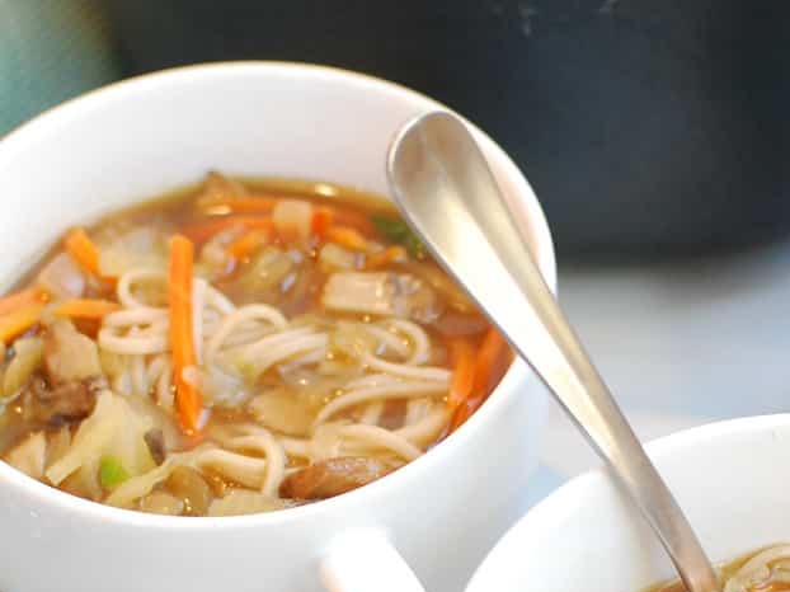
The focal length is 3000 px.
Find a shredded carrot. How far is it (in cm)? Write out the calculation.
Location: (183, 333)
Opposite edges: (177, 236), (191, 433)
Size in the image = sqrt((191 - 177)^2 + (433 - 236)^2) = 197 px
Physical size ≈ 3.7 cm
Distance from the camera = focal length * physical size / size in the image = 3000 * 3.7 / 197 = 56.3 cm
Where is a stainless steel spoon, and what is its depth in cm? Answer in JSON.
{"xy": [534, 323], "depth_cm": 52.6}
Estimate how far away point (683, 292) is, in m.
0.635
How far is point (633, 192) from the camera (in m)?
0.597
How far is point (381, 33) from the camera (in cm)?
58.6
